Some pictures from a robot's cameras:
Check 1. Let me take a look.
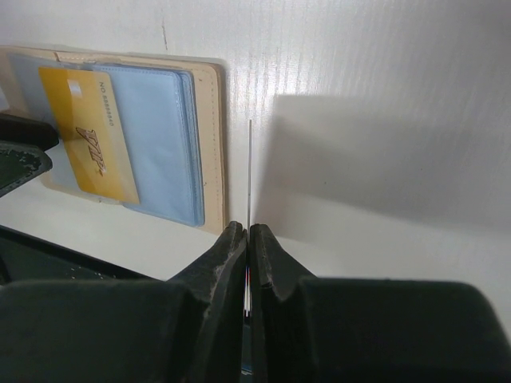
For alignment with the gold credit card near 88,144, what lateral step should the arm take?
0.105 m to the left
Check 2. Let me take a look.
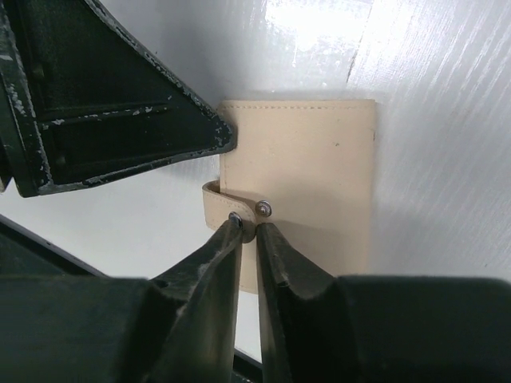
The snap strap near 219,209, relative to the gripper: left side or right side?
Left
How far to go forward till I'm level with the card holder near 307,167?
0.021 m
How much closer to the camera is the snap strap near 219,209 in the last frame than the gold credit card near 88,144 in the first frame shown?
0.035 m
